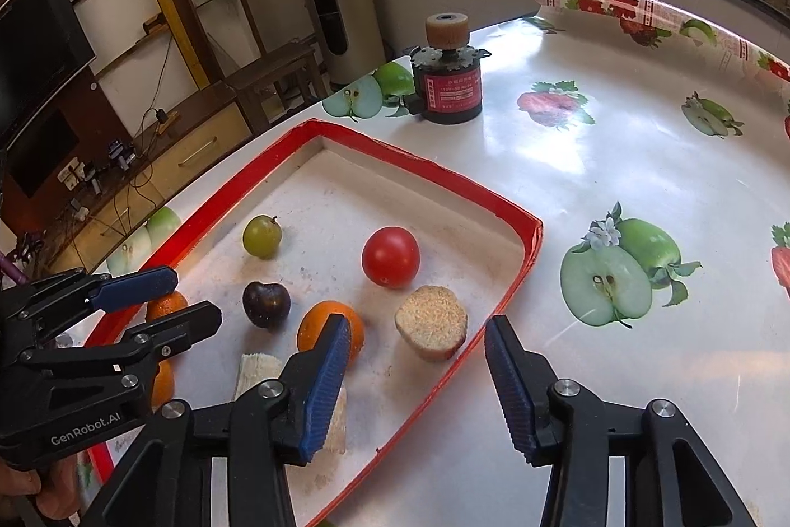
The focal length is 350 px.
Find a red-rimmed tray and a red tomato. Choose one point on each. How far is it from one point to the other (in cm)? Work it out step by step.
Red-rimmed tray: pixel (333, 183), depth ≈ 25.4 cm
Red tomato: pixel (392, 251), depth ≈ 17.7 cm
Difference across the image ≈ 6.9 cm
Depth difference = 25.4 - 17.7 = 7.7 cm
Distance = sqrt(difference across the image^2 + depth difference^2) = sqrt(6.9^2 + 7.7^2) = 10.3 cm
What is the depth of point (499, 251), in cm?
19.7
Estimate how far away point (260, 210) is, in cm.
25.1
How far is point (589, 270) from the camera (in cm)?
18.3
